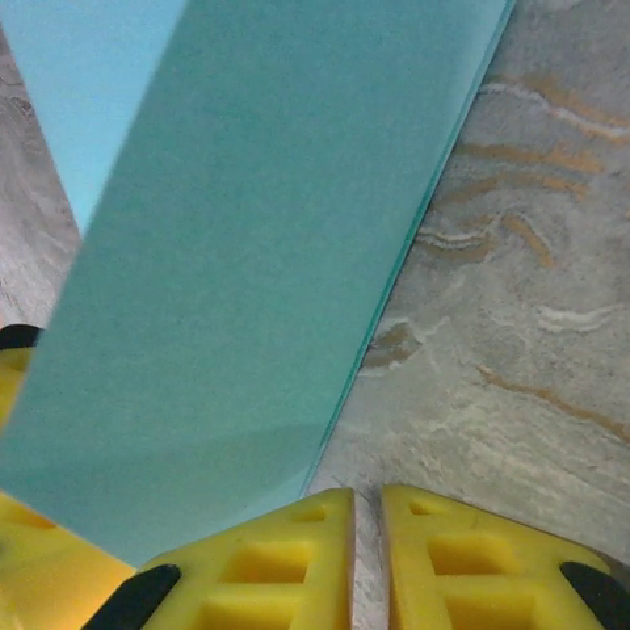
How far are the fingers' ends from the paper at (218, 394)? Reply in plain English. Answer: The Euclidean distance from the gripper fingertips to the paper at (218, 394) is 3.7 cm.
